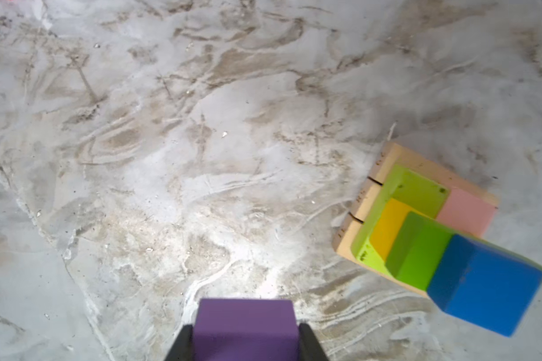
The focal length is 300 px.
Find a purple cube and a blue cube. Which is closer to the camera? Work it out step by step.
Purple cube: pixel (244, 331), depth ≈ 8.3 cm
Blue cube: pixel (485, 283), depth ≈ 11.8 cm
Comparison: 8.3 < 11.8
Answer: purple cube
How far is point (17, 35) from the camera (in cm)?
20.8
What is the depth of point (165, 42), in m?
0.201
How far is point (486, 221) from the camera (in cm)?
17.4
